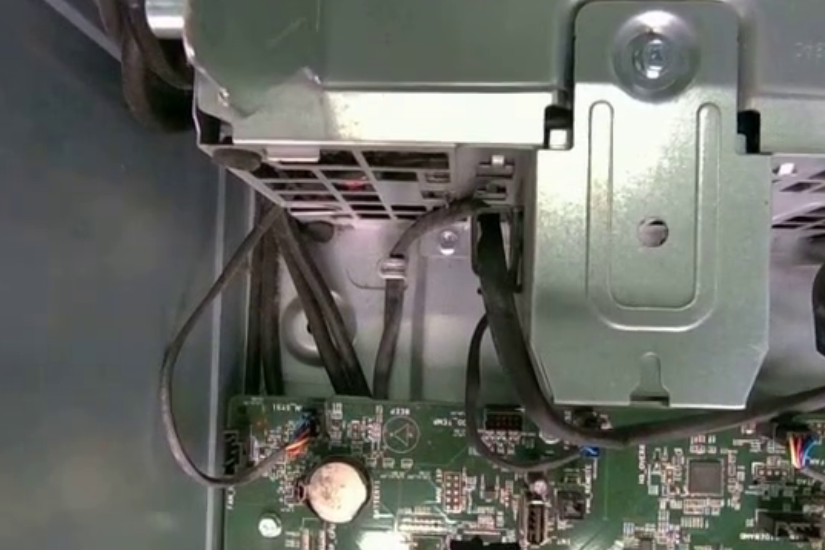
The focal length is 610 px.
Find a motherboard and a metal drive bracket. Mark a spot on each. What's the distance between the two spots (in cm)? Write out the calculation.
Motherboard: at (705, 530), depth ≈ 20.2 cm
Metal drive bracket: at (647, 237), depth ≈ 12.5 cm
Offset in the image plane ≈ 9.9 cm
Depth offset = 20.2 - 12.5 = 7.7 cm
Distance = √(offset in the image plane² + depth offset²) = √(9.9² + 7.7²) = 12.5 cm
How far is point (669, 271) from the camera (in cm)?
12.3
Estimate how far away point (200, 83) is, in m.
0.129
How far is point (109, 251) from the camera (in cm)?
14.4
